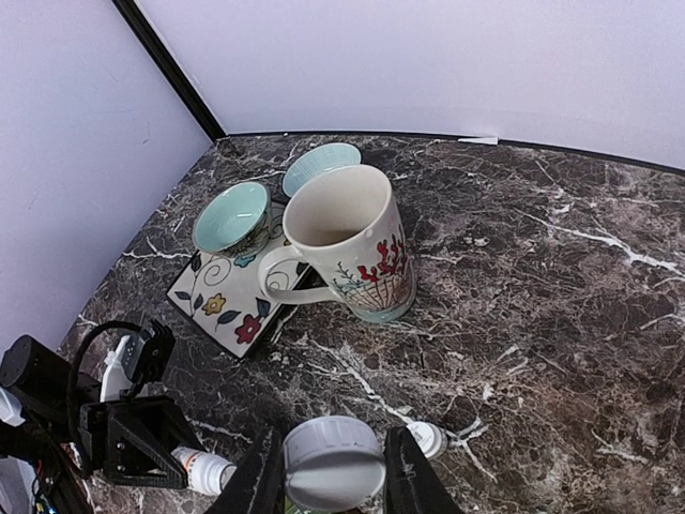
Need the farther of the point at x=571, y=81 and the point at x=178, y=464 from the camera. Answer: the point at x=571, y=81
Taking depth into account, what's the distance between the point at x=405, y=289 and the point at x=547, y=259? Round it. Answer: ~15 cm
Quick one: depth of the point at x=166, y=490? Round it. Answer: ~33 cm
